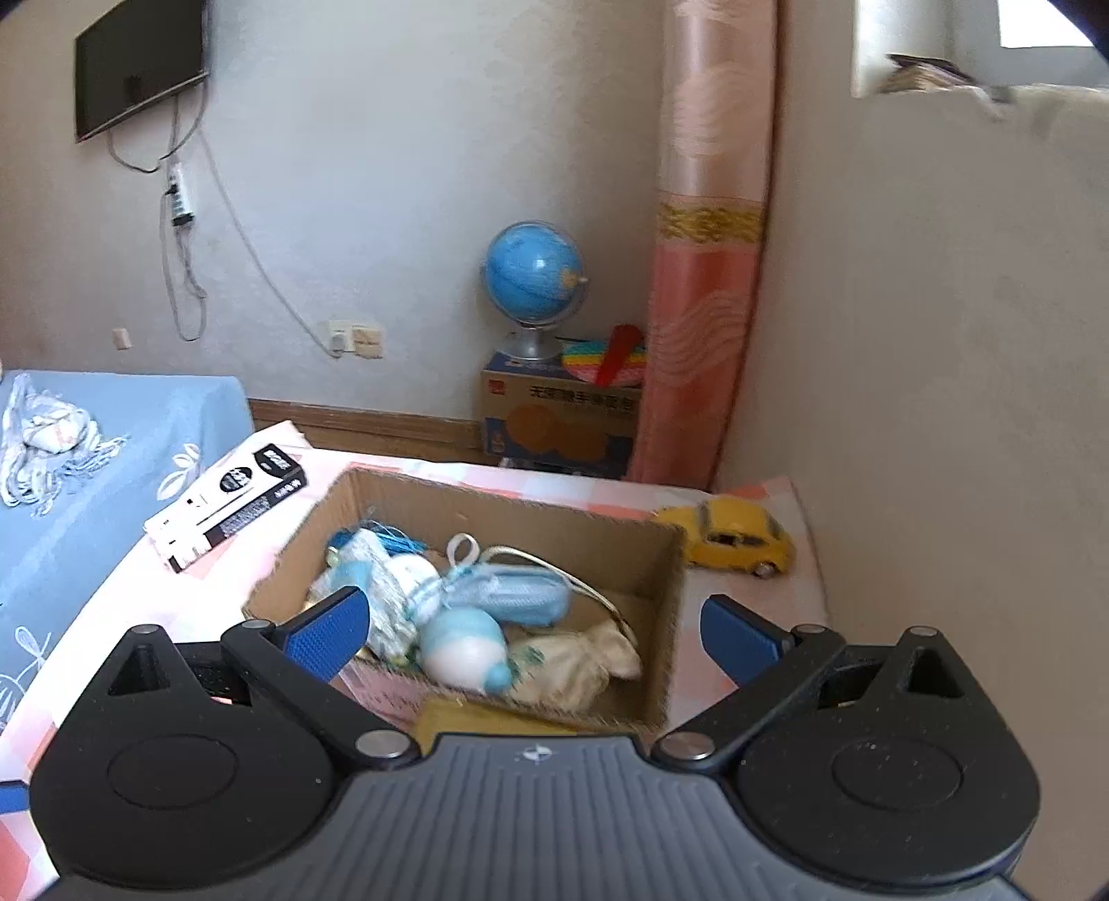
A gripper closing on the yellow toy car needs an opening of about 54 millimetres.
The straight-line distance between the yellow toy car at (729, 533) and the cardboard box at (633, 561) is 81 millimetres.
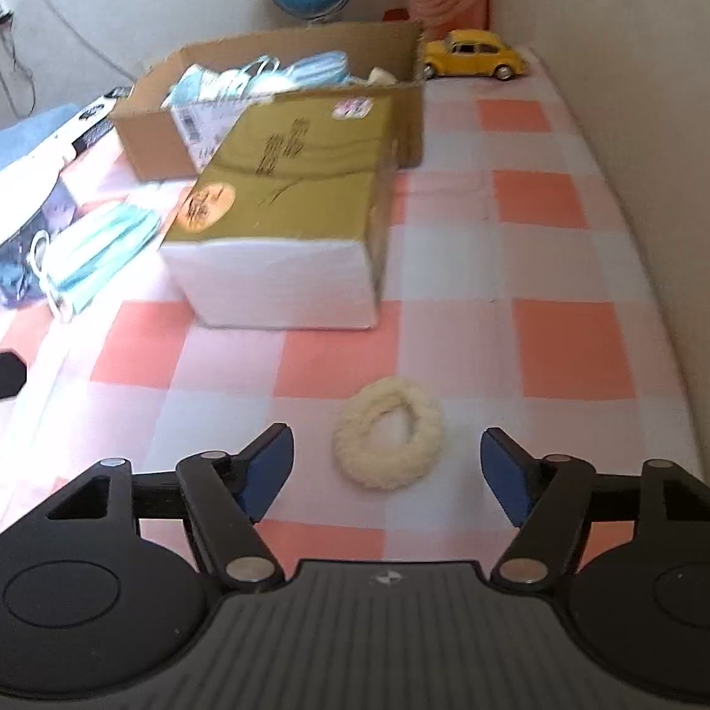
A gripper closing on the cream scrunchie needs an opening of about 45 millimetres.
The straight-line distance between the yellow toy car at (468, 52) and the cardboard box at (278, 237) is 319 millimetres.
